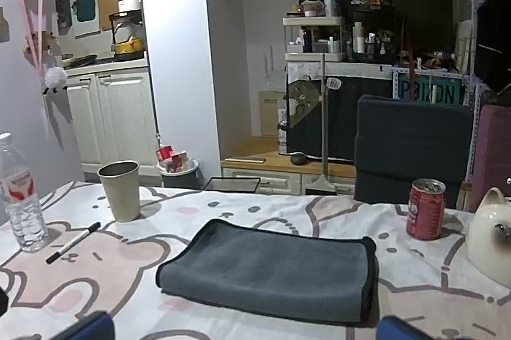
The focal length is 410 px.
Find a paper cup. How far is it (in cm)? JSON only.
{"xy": [120, 177], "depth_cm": 72.4}
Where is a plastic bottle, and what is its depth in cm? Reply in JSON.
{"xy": [13, 172], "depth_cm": 62.4}
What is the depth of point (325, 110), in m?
2.031
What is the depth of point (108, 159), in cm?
283.5
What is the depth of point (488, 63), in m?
1.628
